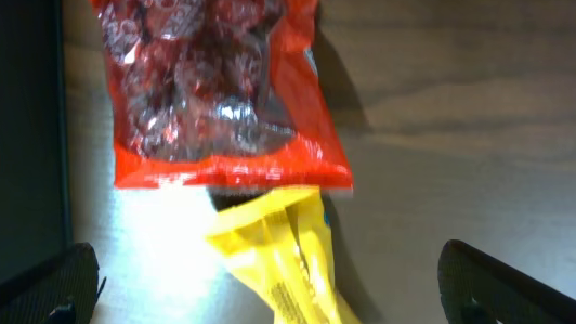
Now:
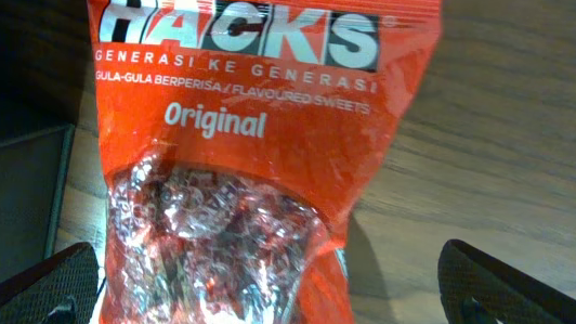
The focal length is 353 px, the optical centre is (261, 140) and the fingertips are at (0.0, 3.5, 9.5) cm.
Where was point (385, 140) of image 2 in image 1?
out of view
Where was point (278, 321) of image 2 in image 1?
[260, 111]
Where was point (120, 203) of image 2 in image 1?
[110, 26]
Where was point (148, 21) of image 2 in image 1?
out of view
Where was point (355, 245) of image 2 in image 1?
[324, 57]
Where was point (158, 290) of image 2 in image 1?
[155, 98]
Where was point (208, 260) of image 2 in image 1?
[193, 63]
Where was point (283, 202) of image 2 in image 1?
out of view
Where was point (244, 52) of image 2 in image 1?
out of view
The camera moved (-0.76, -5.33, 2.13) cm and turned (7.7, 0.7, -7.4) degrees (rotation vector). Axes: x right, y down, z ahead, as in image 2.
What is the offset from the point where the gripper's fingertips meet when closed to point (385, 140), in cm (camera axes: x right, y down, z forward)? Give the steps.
Match in image 1: out of view, so can't triangulate
Depth by eye ≈ 11.3 cm
Right of the camera = (x - centre x) · depth / focal length = (385 - 261) · 11.3 / 353 = 4.0 cm
Down from the camera = (y - centre y) · depth / focal length = (140 - 140) · 11.3 / 353 = 0.0 cm
From the fingertips = (right, down, depth) - fingertips = (4.0, 0.0, 11.3) - (0.0, 3.5, 9.5) = (4.0, -3.5, 1.8) cm
Would the fingertips close on that exact spot? no
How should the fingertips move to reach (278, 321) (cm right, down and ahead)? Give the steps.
Match in image 1: (260, 111)
Lens distortion: small
Corrected for the turn = (260, 111) rotated by (-7.7, -0.7, 7.4) degrees = (256, 158)
Parallax in y = 158 - 321 = -163 px
Pixels from centre = 158 - 140 = 18 px
Depth = (focal length · move down - pixels from centre · move ahead) / parallax = (353 · (-5.33) - 18 · 2.13) / (-163) = (-1881.49 - 38.34) / (-163) = -1919.83 / (-163) = 11.8 cm
Right of the camera = (x - centre x) · depth / focal length = (278 - 261) · 11.8 / 353 = 0.6 cm
Down from the camera = (y - centre y) · depth / focal length = (321 - 140) · 11.8 / 353 = 6.1 cm
From the fingertips = (right, down, depth) - fingertips = (0.6, 6.1, 11.8) - (0.0, 3.5, 9.5) = (0.6, 2.6, 2.3) cm
Would the fingertips close on that exact spot? no
